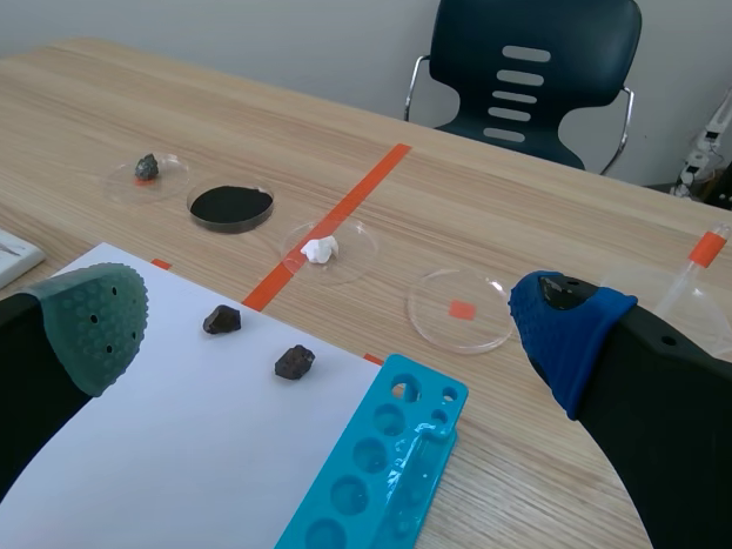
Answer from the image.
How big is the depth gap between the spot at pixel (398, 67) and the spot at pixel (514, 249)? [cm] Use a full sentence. The offset in depth of the spot at pixel (398, 67) relative to the spot at pixel (514, 249) is 97.1 centimetres.
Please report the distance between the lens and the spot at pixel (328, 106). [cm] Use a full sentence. The spot at pixel (328, 106) appears at a camera distance of 66.9 centimetres.
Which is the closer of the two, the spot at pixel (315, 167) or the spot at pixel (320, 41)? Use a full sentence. Measured from the camera, the closer of the spot at pixel (315, 167) and the spot at pixel (320, 41) is the spot at pixel (315, 167).
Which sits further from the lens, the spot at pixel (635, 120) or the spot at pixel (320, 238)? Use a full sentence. Given the spot at pixel (320, 238) and the spot at pixel (635, 120), the farther one from the lens is the spot at pixel (635, 120).
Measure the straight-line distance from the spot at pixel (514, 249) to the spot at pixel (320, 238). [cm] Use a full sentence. The spot at pixel (514, 249) and the spot at pixel (320, 238) are 19.6 centimetres apart.
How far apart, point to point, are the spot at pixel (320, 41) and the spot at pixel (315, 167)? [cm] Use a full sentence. Measured point to point, the spot at pixel (320, 41) and the spot at pixel (315, 167) are 103.7 centimetres apart.
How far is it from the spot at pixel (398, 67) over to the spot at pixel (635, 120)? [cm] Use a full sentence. In the real scene, the spot at pixel (398, 67) and the spot at pixel (635, 120) are separated by 92.6 centimetres, point to point.
